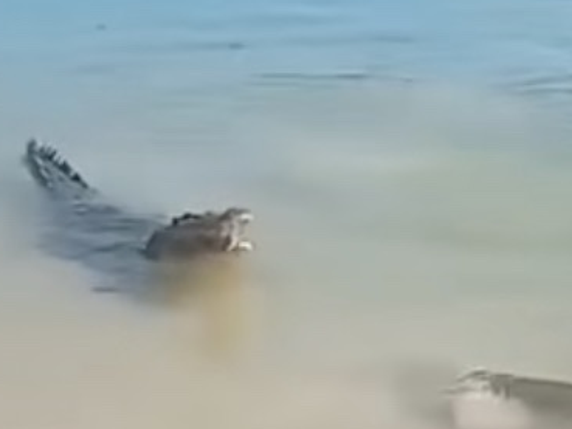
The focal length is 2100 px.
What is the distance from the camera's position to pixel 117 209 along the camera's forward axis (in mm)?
8376

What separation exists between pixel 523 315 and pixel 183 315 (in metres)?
1.08

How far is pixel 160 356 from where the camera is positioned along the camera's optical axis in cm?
626

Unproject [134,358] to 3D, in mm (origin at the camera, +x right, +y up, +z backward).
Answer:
(-448, -426, -6242)

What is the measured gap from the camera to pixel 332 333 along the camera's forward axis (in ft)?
21.2

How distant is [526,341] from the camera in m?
6.28

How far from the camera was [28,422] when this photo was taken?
5.58m

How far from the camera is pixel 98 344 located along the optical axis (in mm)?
6391

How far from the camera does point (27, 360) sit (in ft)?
20.3

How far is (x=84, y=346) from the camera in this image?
20.9 ft

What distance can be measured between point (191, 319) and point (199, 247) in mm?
809

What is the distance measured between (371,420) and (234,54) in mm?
7977

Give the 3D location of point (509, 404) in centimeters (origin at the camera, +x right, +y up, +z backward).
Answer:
(60, -51, -564)

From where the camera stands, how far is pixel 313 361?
619 centimetres

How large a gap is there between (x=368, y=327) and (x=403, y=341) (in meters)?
0.20

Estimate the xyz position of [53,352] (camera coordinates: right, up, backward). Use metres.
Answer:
(-0.69, -0.41, -6.27)
